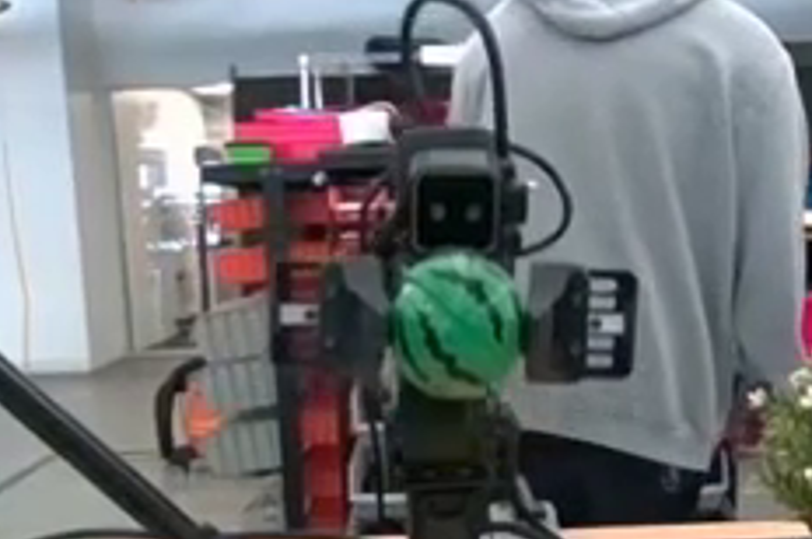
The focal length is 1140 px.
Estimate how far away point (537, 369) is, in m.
0.55
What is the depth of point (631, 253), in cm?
113.1
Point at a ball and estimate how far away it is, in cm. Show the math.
Pixel: (453, 316)
Edges: (458, 253), (458, 397)
Span in the image = 397 - 253 = 144 px
Physical span ~ 6.1 cm
Distance from the camera = focal length * physical span / span in the image = 1140 * 6.1 / 144 = 48.3 cm
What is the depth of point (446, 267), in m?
0.48
